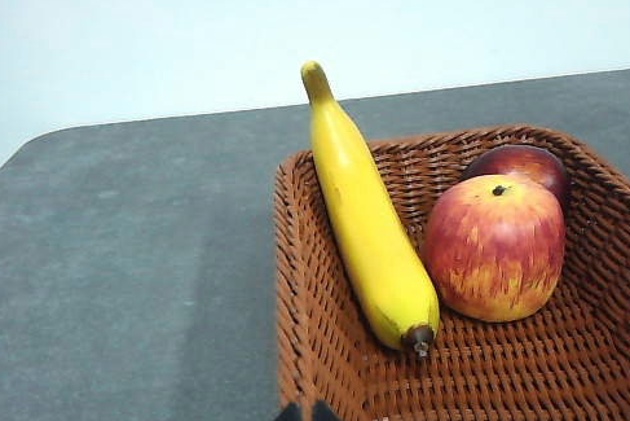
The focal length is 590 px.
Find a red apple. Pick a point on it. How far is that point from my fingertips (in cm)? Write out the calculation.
Where the fingertips would meet: at (311, 419), depth ≈ 12.3 cm
Red apple: at (494, 235), depth ≈ 28.0 cm
Forward = object depth - fingertip depth = 28.0 - 12.3 = 15.7 cm
Right of the fingertips ≈ 8.8 cm
Down from the fingertips ≈ -5.0 cm
Distance = √(forward² + right² + down²) = √(15.7² + 8.8² + (-5.0)²) = 18.7 cm
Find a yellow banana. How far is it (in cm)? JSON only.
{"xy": [393, 286], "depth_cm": 28.0}
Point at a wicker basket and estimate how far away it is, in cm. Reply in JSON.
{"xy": [563, 419], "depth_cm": 25.7}
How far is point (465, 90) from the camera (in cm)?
69.2
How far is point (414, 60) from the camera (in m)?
0.681
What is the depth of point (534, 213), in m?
0.281
